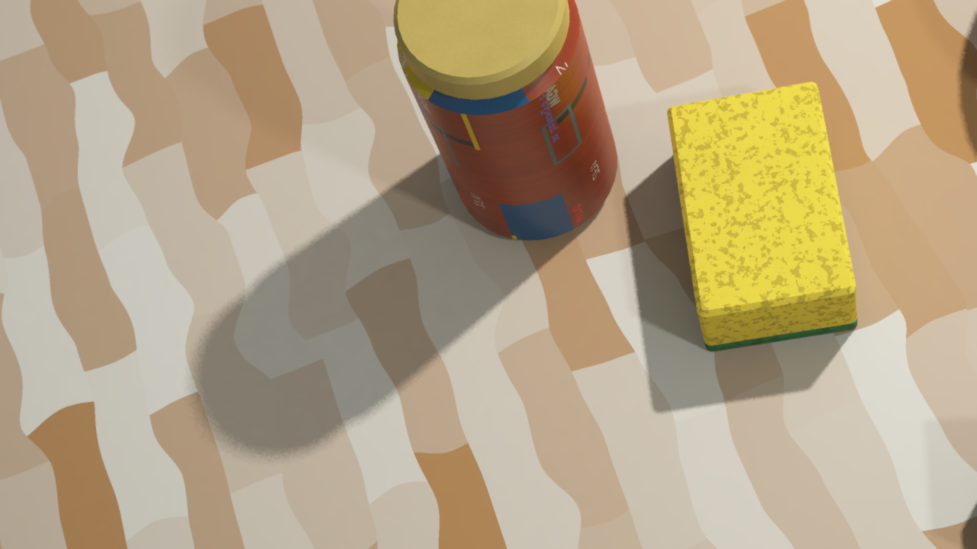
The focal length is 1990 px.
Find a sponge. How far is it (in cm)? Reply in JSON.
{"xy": [762, 217], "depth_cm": 77.9}
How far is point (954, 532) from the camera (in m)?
0.755
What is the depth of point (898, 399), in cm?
78.0
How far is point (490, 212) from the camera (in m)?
0.815
